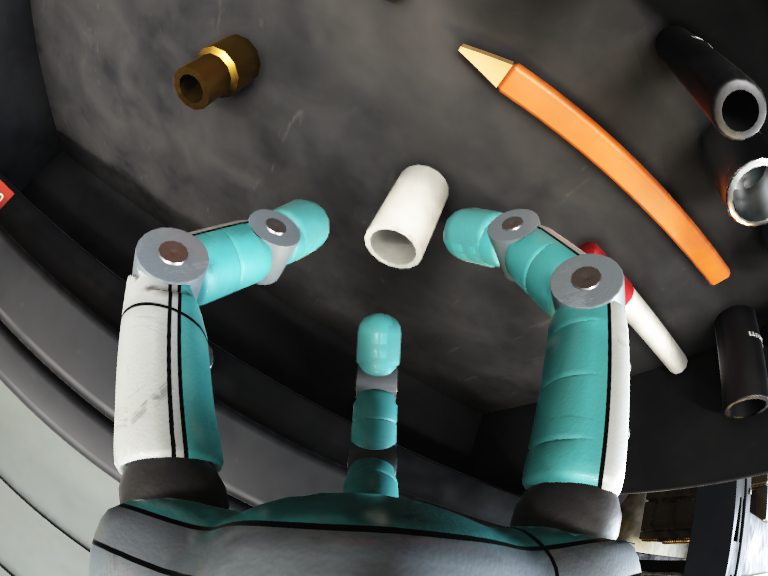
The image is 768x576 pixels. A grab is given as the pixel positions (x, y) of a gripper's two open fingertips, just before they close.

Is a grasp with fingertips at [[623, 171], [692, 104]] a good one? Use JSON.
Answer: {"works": false, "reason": "finger_hits_object"}

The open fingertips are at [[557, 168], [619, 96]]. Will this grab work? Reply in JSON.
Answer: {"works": true}

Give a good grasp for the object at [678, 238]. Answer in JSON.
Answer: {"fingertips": [[599, 194], [657, 144]]}

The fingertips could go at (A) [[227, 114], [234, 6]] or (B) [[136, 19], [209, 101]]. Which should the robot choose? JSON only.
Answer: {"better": "A", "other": "misses"}

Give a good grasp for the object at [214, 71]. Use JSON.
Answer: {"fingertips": [[206, 24], [253, 105]]}

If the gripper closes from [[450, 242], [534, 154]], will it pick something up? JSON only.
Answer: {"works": false, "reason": "slips"}

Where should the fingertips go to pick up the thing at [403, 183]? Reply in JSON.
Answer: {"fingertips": [[369, 182], [458, 227]]}

